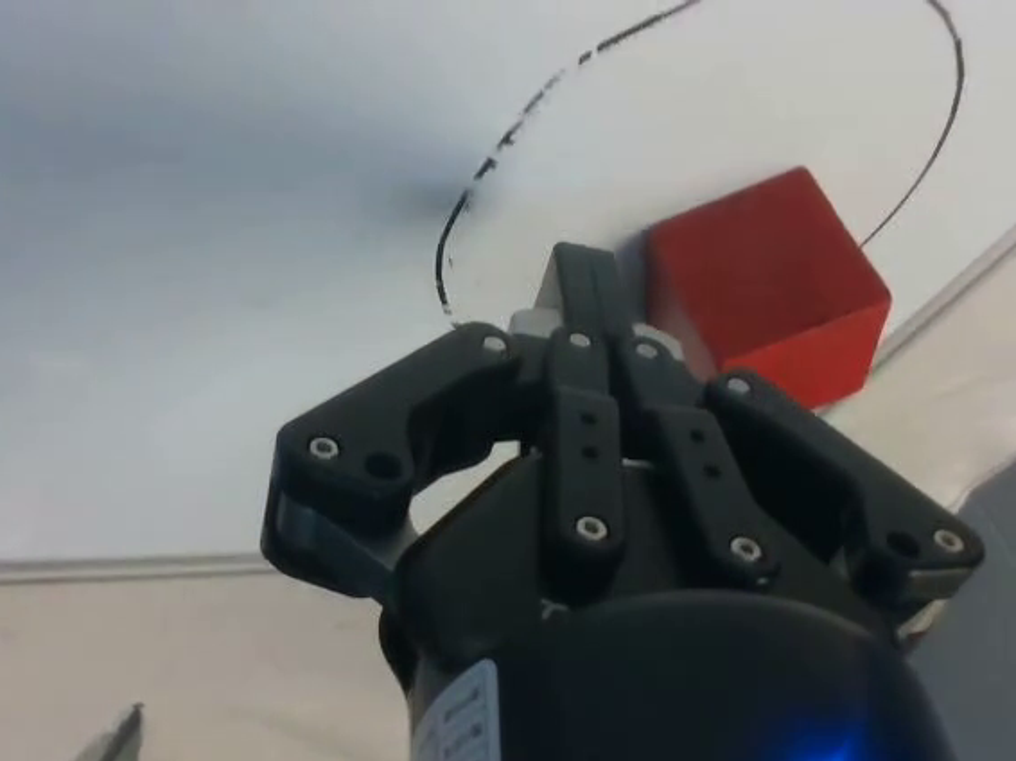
Looking at this photo, what's the depth of the red cube @ 765,289?
=> 11.4 in.
Grasp planning: width of the red cube @ 765,289?
=> 1.9 in.
How long is the red cube @ 765,289 from one end to the other?
=> 2.7 in.
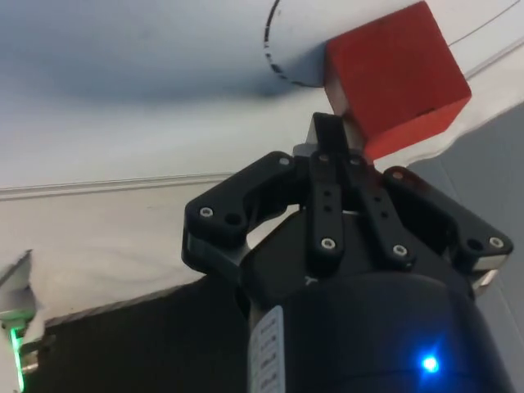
Looking at this photo, what's the depth of the cube @ 397,78?
=> 8.4 in.
Grasp planning: width of the cube @ 397,78?
=> 1.9 in.
